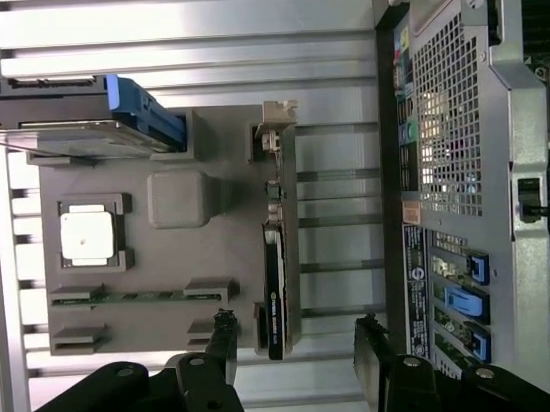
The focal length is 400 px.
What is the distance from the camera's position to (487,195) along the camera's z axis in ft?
0.627

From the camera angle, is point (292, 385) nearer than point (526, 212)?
No

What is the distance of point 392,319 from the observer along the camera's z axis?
12.99 inches

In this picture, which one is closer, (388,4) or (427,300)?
(388,4)

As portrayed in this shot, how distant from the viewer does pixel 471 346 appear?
21.5 centimetres

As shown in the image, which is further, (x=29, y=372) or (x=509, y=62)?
(x=29, y=372)

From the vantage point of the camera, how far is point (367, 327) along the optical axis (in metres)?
0.136

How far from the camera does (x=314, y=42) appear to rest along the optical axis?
0.335m

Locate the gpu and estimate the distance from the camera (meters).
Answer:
(274,261), 0.260 meters

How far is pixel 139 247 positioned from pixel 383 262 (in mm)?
207

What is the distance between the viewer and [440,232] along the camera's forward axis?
0.833 ft

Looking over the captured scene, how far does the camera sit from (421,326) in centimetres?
32.7

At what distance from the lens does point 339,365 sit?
13.68 inches

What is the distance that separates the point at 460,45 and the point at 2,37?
36.4 centimetres

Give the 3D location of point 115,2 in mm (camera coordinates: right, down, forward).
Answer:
(-136, -174, 335)

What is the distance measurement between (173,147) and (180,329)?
0.157 metres

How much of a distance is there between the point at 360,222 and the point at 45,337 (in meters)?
0.296

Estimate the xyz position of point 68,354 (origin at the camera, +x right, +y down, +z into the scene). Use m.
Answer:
(-0.166, 0.120, 0.316)
